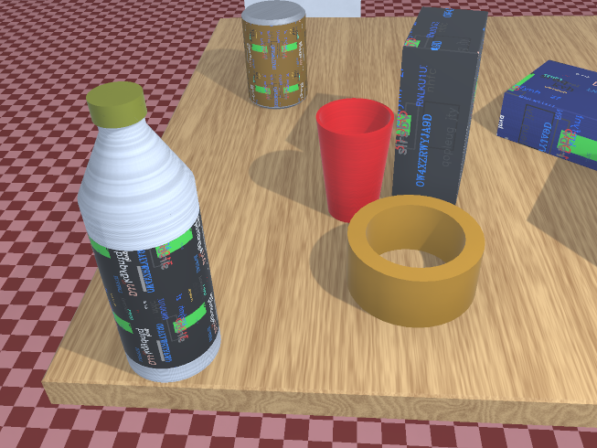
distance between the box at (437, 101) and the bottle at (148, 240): 276 mm
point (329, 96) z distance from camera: 760 mm
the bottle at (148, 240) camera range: 348 mm
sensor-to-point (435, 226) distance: 503 mm
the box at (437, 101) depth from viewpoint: 502 mm
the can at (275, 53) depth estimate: 689 mm
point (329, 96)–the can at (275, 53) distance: 102 mm
